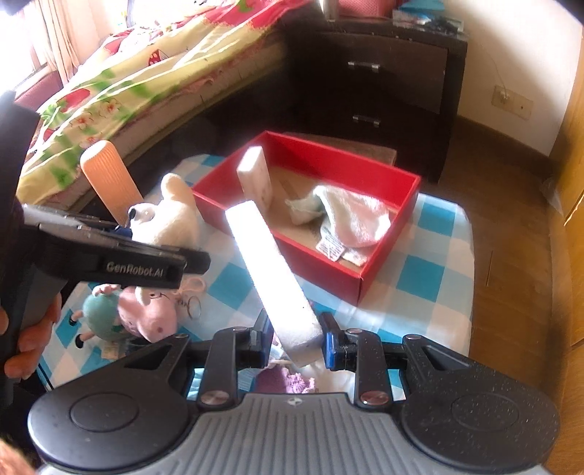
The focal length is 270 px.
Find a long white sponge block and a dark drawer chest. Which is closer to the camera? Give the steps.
Long white sponge block: at (270, 270), depth ≈ 12.4 cm
Dark drawer chest: at (383, 84), depth ≈ 61.3 cm
Compare the depths: 12.4 < 61.3
Closer: long white sponge block
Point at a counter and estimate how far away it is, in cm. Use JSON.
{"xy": [431, 278], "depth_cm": 31.1}
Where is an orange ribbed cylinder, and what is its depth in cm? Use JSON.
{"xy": [106, 179], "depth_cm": 29.1}
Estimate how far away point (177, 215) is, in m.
0.179
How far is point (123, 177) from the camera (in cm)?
31.4
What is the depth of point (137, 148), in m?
0.476
